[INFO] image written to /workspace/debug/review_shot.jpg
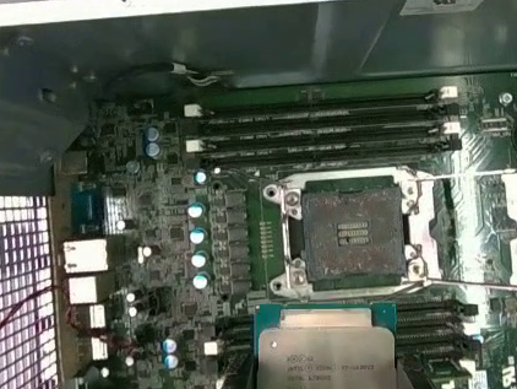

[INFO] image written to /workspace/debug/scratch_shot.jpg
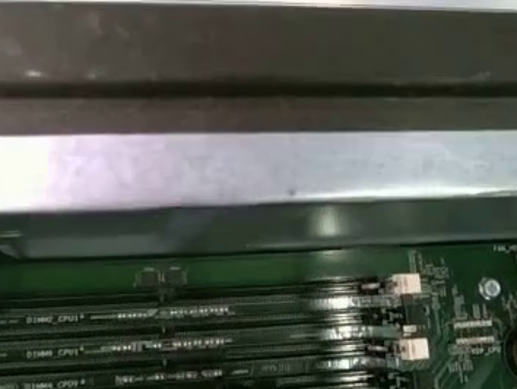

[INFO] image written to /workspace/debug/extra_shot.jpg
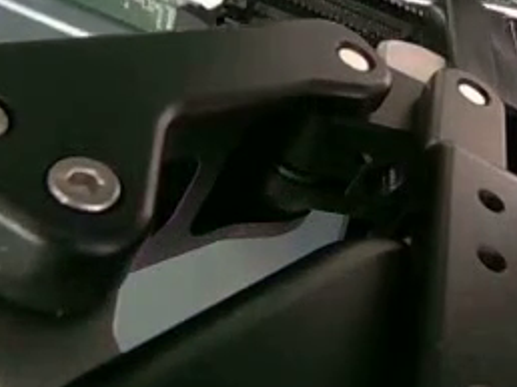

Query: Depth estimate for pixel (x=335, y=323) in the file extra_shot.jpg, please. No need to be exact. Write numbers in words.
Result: seventy-seven millimetres
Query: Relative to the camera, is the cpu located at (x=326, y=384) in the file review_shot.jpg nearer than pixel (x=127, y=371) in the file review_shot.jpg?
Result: yes
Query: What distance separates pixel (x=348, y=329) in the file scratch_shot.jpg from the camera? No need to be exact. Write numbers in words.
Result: two hundred two millimetres
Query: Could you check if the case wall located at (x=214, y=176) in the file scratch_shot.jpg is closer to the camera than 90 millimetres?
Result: yes
